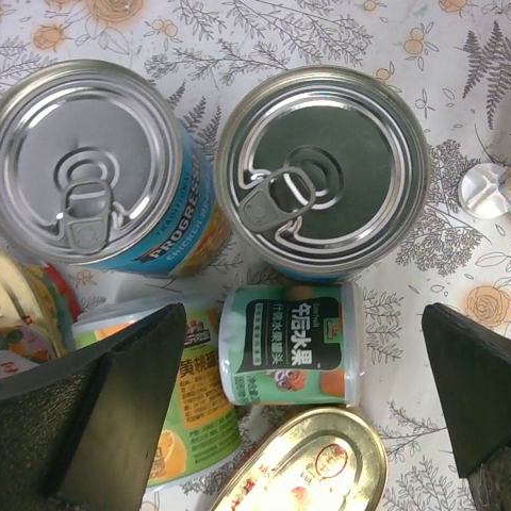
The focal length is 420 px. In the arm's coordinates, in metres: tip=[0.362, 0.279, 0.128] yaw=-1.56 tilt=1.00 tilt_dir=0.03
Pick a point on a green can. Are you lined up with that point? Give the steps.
Green can: pixel (290, 340)
Spot straight below the gripper: (309, 312)
Offset right in the image ≈ -0.009 m
Offset up in the image ≈ -0.014 m
Image right, in the arm's axes = (cos(yaw), sin(yaw)) = (cos(-1.56), sin(-1.56)) = (0.011, -1.000)
Image up, in the arm's axes = (-sin(yaw), cos(yaw)) = (1.000, 0.011)
Move = offset right × image right + offset up × image up = -0.009 × (0.011, -1.000) + (-0.014) × (1.000, 0.011) = (-0.014, 0.009) m
Target = tip + move = (0.362, 0.279) + (-0.014, 0.009) = (0.348, 0.288) m
Distance to move = √((-0.014)² + 0.009²) = 0.017 m
Lined up (within 0.02 m)? 0.017 < 0.02, so yes
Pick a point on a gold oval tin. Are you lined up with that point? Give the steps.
Gold oval tin: pixel (323, 462)
Spot straight below the gripper: (309, 312)
Offset right in the image ≈ 0.006 m
Offset up in the image ≈ -0.079 m
Image right, in the arm's axes = (cos(yaw), sin(yaw)) = (cos(-1.56), sin(-1.56)) = (0.011, -1.000)
Image up, in the arm's axes = (-sin(yaw), cos(yaw)) = (1.000, 0.011)
Move = offset right × image right + offset up × image up = 0.006 × (0.011, -1.000) + (-0.079) × (1.000, 0.011) = (-0.079, -0.007) m
Target = tip + move = (0.362, 0.279) + (-0.079, -0.007) = (0.283, 0.272) m
Distance to move = √((-0.079)² + (-0.007)²) = 0.079 m
Lined up (within 0.02 m)? 0.079 ≥ 0.02, so no
